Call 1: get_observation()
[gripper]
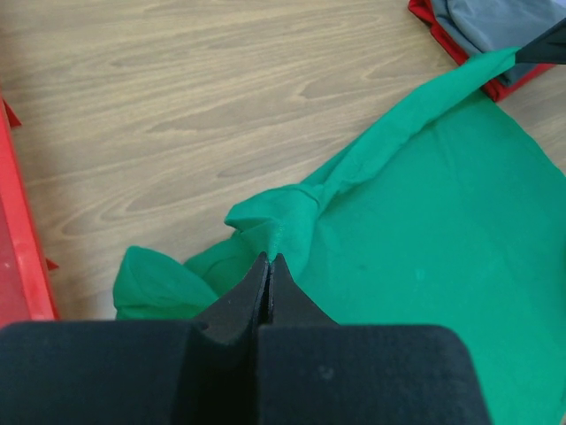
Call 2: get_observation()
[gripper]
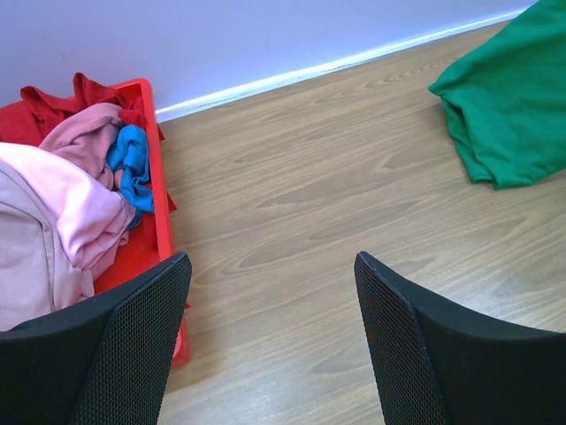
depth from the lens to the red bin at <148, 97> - 0.51 m.
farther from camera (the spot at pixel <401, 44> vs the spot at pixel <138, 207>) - The spot at pixel <401, 44>.
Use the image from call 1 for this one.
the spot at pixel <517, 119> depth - 0.52 m.
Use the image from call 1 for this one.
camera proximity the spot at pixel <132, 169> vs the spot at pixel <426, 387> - The spot at pixel <426, 387>.
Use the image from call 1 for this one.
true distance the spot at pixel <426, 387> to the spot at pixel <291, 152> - 0.38 m.
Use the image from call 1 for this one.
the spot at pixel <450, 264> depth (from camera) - 0.40 m.
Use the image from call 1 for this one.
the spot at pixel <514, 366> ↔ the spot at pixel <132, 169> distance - 0.46 m.
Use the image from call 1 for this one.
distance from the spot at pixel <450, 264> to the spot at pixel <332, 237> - 0.15 m.
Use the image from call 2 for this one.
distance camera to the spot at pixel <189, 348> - 0.38 m.
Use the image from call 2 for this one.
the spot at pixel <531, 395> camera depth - 0.05 m.
